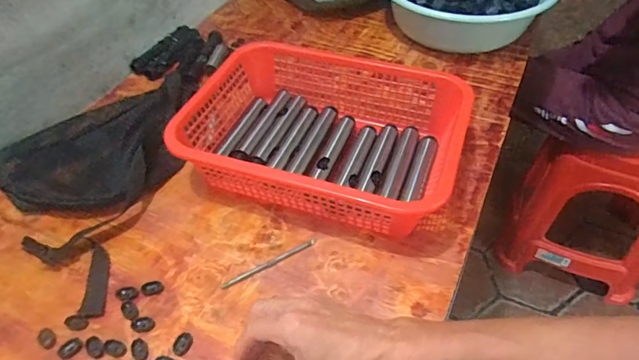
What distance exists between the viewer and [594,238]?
4.355ft

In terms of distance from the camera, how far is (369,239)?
0.536 meters

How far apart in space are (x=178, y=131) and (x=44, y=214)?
0.199 m

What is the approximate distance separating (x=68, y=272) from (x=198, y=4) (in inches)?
22.25

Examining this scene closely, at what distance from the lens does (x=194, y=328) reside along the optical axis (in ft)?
1.537

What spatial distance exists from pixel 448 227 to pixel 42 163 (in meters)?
0.518

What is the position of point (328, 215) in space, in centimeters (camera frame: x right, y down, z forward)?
(1.1, 4.2, 54.7)

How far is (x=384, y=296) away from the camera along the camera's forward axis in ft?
1.595

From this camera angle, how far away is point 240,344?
426mm

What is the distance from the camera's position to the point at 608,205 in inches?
49.75

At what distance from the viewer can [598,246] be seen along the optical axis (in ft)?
4.408

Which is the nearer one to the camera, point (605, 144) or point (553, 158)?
point (605, 144)

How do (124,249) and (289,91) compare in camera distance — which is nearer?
(124,249)

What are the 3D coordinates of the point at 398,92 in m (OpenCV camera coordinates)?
(0.110, -0.122, 0.637)

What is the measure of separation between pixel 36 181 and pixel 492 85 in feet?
2.208

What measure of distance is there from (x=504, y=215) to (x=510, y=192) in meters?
0.066

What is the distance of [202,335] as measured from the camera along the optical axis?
0.464m

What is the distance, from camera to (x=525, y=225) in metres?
1.203

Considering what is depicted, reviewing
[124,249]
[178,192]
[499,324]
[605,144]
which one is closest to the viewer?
[499,324]

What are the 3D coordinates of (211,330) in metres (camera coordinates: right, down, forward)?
(-0.111, 0.153, 0.468)

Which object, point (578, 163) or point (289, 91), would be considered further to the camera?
point (578, 163)

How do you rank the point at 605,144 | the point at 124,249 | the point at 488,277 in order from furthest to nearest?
1. the point at 488,277
2. the point at 605,144
3. the point at 124,249

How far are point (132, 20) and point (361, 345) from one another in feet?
2.090
